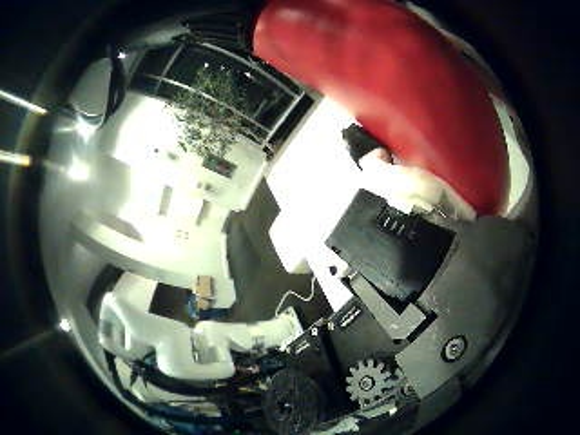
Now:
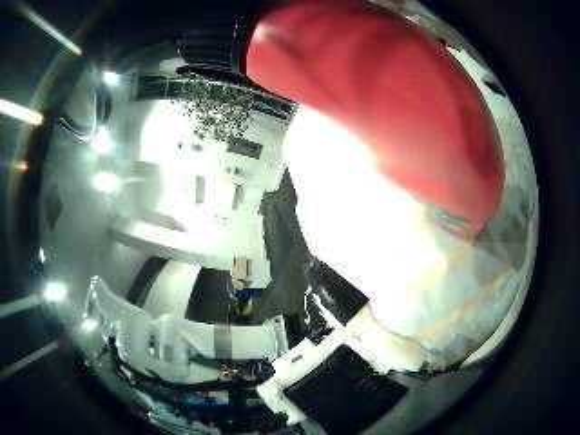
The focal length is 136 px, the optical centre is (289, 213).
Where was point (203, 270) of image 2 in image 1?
[160, 287]
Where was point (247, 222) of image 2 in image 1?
[210, 239]
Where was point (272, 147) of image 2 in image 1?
[246, 169]
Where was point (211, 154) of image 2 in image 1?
[185, 166]
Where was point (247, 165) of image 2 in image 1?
[218, 183]
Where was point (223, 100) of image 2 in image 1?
[213, 117]
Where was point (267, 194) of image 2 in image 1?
[233, 214]
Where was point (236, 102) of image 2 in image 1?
[225, 122]
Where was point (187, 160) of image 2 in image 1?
[160, 166]
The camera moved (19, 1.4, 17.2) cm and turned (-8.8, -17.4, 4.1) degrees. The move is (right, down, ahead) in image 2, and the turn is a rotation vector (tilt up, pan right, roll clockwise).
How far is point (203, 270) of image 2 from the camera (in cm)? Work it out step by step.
Same point in image 1: (160, 287)
Lens distortion: too large to triangulate
Depth ~ 407.5 cm
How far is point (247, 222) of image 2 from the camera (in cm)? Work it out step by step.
Same point in image 1: (210, 239)
Lens distortion: too large to triangulate
Depth ~ 395.4 cm
